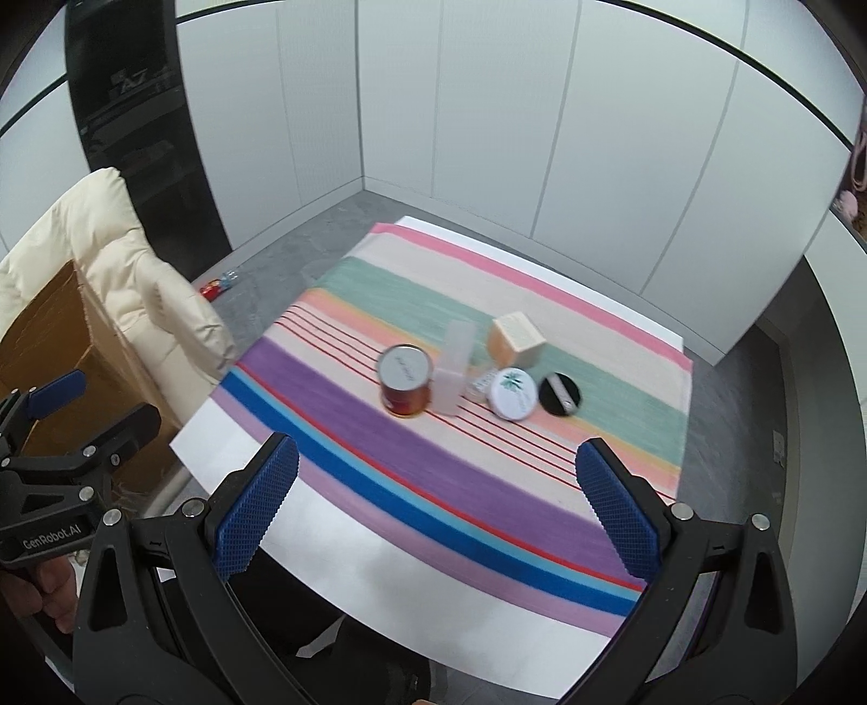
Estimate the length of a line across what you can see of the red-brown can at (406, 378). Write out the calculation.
Physical size ≈ 7.6 cm
Edge pixels: (399, 344), (414, 416)
Size in the image = √((414 − 399)² + (416 − 344)²) = 74 px
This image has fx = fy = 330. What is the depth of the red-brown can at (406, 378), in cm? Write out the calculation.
Distance from the camera = focal length × physical size / size in the image = 330 × 7.6 / 74 = 33.9 cm
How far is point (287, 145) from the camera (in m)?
1.044
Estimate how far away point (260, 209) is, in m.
1.117
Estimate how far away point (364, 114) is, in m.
1.206
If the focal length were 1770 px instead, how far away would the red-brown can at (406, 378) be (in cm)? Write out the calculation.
Distance from the camera = focal length × physical size / size in the image = 1770 × 7.6 / 74 = 181.8 cm
